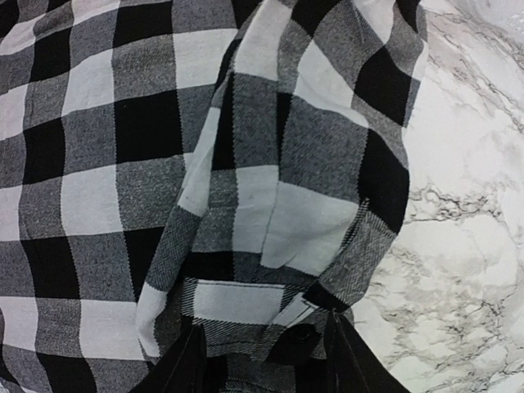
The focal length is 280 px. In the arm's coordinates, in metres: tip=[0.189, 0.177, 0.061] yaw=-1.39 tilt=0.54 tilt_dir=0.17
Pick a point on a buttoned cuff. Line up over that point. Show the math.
Buttoned cuff: pixel (270, 315)
Going straight down, the gripper lands at: (256, 311)
Gap right in the picture ≈ 0.007 m
Gap up in the picture ≈ -0.002 m
Picture right, in the arm's axes = (cos(yaw), sin(yaw)) = (cos(-1.39), sin(-1.39)) = (0.180, -0.984)
Picture up, in the arm's axes = (-sin(yaw), cos(yaw)) = (0.984, 0.180)
Move = gap right × picture right + gap up × picture up = 0.007 × (0.180, -0.984) + (-0.002) × (0.984, 0.180) = (-0.001, -0.007) m
Target = tip + move = (0.189, 0.177) + (-0.001, -0.007) = (0.188, 0.170) m
Distance to move = √((-0.001)² + (-0.007)²) = 0.007 m
Already lined up (within 0.02 m)? 0.007 < 0.02, so yes
